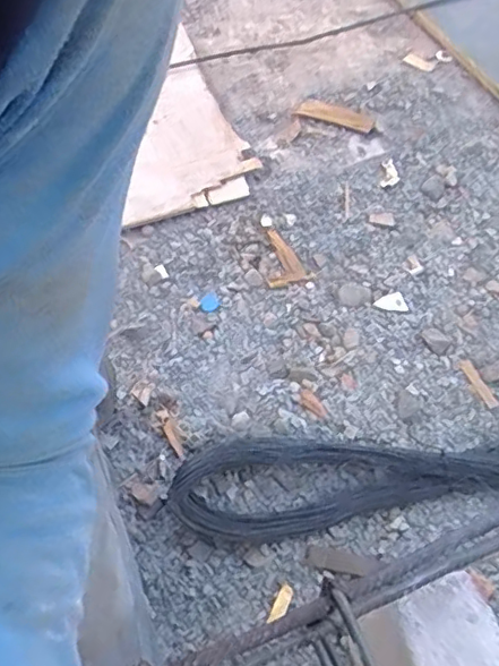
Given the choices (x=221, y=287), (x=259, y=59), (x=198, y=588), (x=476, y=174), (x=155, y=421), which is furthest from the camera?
(x=259, y=59)

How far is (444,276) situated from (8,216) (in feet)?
2.631

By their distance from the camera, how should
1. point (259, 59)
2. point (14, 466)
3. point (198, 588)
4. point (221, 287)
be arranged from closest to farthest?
point (14, 466) → point (198, 588) → point (221, 287) → point (259, 59)

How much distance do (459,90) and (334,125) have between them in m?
0.245

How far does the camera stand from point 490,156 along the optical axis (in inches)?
40.82

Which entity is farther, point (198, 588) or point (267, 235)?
point (267, 235)

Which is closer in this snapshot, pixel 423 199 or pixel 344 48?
pixel 423 199

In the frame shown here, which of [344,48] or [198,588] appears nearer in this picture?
[198,588]

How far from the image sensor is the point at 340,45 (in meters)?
1.172

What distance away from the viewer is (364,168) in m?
1.021

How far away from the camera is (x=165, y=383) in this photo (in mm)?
825

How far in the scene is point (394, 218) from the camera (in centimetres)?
96.2

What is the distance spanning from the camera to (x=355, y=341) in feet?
2.794

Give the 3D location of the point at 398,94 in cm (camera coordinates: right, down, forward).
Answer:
(25.7, -41.1, 111.6)

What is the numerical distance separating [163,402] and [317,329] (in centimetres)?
22.4

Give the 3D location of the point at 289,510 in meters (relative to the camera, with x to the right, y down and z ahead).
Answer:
(0.044, 0.198, 0.739)

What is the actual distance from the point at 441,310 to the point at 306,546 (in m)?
0.367

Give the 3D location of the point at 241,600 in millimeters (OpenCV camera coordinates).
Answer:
(-9, 280, 691)

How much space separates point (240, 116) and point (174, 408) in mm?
535

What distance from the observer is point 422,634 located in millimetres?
494

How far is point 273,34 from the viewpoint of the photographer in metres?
1.195

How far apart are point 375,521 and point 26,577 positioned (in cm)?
54.0

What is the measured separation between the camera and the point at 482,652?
490 millimetres
